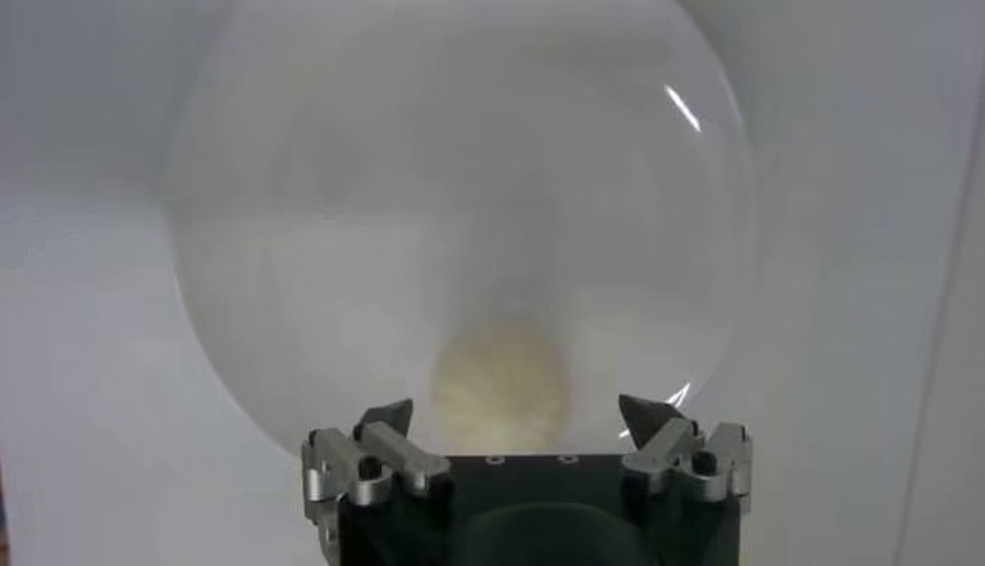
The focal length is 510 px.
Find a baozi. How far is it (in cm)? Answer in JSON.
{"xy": [499, 385], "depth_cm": 30.2}
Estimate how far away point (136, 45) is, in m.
0.246
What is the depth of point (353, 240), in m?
0.272
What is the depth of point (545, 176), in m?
0.286
